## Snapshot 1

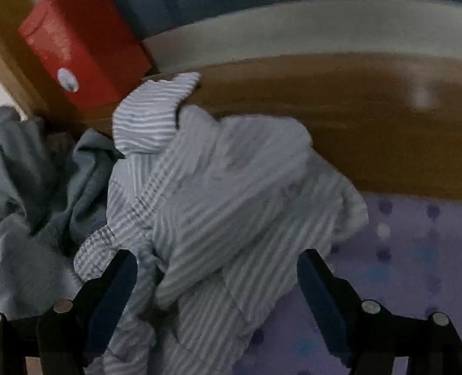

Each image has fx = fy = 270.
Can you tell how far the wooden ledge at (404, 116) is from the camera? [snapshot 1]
158 mm
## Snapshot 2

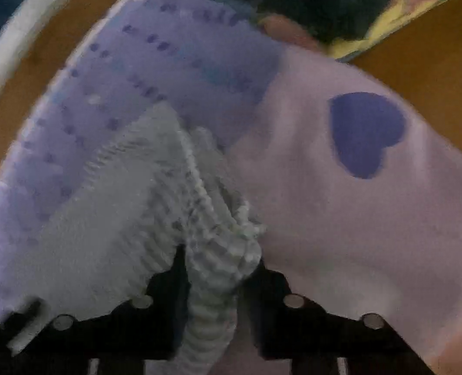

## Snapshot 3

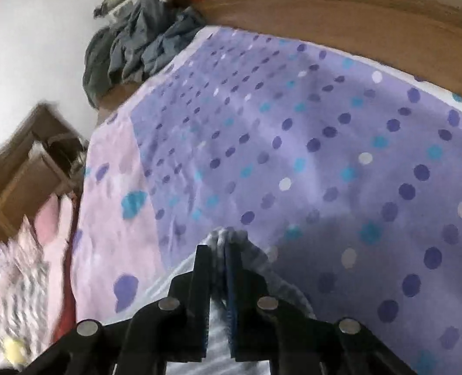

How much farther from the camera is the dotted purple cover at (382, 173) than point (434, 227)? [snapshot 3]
44 mm
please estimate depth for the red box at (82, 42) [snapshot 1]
252 mm
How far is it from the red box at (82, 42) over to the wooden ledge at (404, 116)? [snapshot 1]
342 mm
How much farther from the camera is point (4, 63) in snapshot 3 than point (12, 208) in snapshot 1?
860 mm
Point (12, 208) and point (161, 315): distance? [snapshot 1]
209 mm
